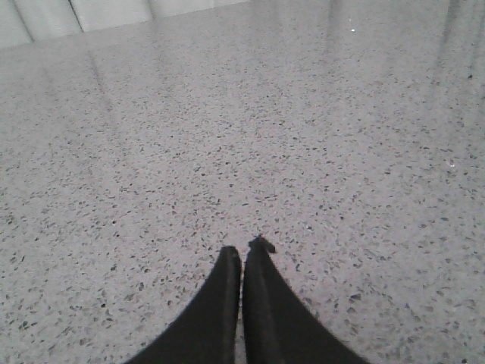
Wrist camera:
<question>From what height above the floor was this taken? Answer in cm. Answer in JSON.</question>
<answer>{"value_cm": 13.6}</answer>
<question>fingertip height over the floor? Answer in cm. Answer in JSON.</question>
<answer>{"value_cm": 4.1}</answer>
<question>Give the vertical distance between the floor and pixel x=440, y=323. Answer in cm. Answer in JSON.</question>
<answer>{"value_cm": 0.0}</answer>
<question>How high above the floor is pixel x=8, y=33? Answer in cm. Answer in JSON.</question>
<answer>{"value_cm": 1.7}</answer>
